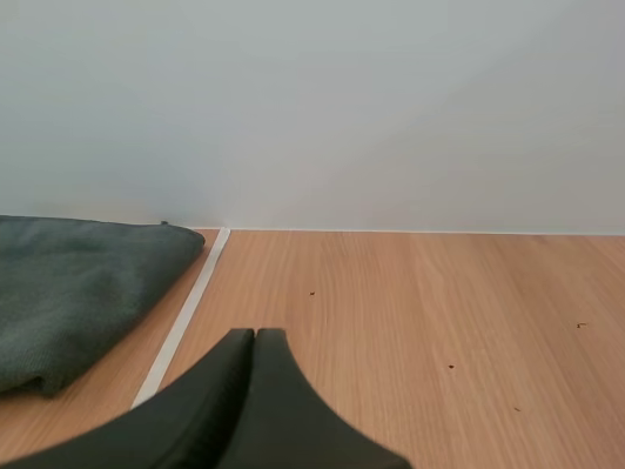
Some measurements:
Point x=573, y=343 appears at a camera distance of 342 mm.
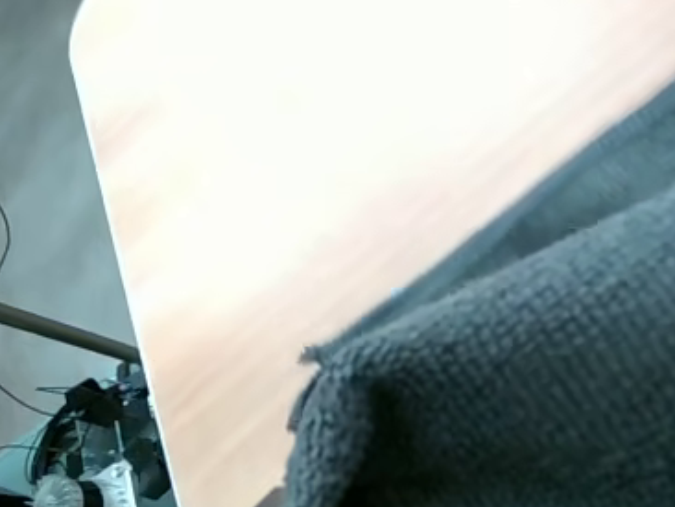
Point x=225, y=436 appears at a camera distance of 249 mm.
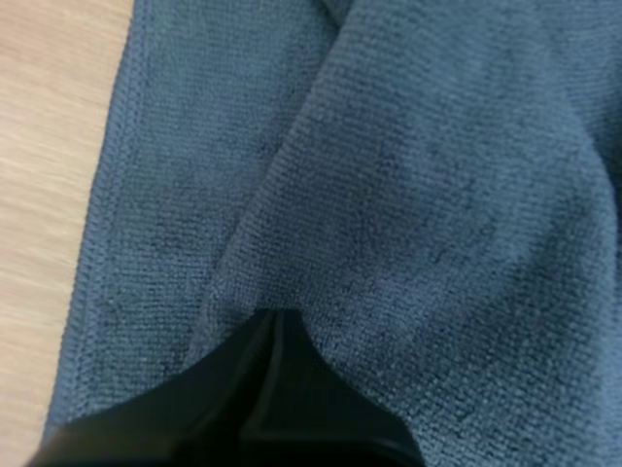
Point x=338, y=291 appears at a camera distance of 121 mm.
